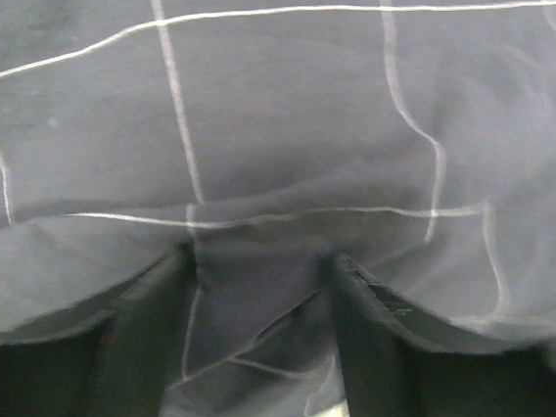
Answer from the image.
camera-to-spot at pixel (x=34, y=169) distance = 13.8 cm
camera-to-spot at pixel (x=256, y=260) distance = 16.9 cm
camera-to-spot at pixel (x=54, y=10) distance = 13.0 cm
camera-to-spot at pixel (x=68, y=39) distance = 13.2 cm
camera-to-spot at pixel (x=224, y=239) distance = 16.7 cm
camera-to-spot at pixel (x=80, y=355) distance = 6.5 cm
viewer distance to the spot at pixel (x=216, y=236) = 16.6 cm
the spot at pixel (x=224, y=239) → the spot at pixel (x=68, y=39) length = 9.5 cm
